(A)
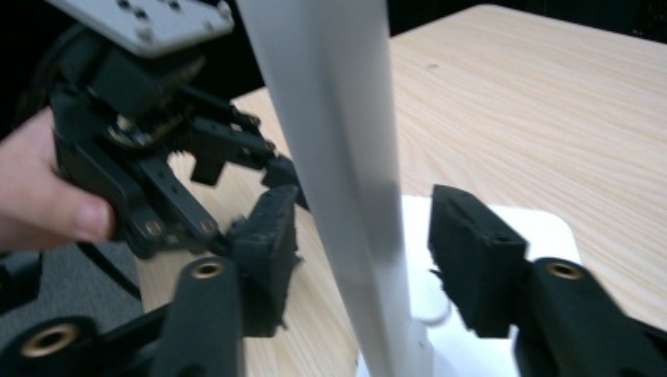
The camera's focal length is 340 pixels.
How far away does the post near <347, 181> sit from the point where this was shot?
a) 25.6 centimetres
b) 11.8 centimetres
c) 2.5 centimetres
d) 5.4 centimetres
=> d
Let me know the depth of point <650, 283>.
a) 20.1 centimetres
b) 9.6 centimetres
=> a
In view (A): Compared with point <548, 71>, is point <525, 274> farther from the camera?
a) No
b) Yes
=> a
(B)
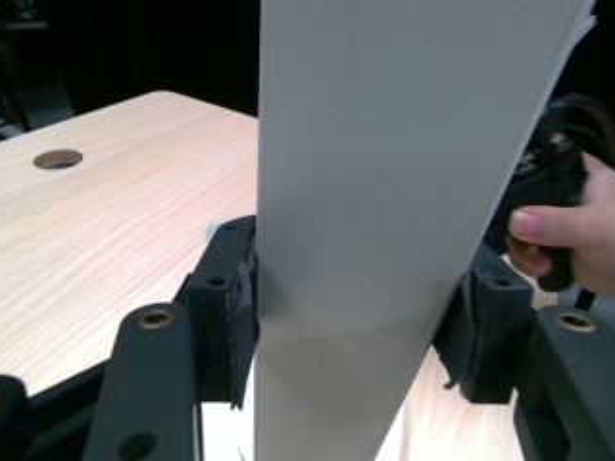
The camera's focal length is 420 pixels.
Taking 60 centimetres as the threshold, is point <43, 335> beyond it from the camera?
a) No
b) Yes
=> a
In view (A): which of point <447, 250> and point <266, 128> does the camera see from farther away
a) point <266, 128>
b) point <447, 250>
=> a
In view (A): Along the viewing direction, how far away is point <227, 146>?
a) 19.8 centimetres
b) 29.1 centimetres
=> a
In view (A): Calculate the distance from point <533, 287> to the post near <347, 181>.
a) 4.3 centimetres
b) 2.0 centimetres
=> a
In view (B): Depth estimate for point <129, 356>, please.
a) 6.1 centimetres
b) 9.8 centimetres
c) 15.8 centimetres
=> a
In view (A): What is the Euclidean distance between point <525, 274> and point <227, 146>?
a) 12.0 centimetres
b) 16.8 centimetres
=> b
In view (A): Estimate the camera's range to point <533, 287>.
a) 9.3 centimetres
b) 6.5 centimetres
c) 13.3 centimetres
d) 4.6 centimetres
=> b
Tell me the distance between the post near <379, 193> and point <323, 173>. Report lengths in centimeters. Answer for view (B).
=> 1.0 centimetres.
